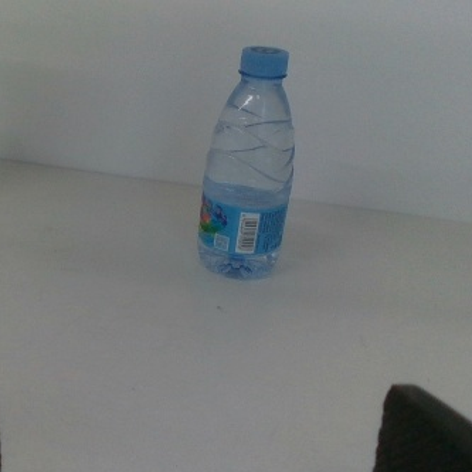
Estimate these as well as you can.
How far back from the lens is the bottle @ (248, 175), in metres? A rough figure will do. The bottle @ (248, 175) sits about 0.45 m away.
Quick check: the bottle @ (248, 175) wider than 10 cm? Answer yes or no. no
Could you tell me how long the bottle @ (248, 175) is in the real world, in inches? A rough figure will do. 7 in or so.
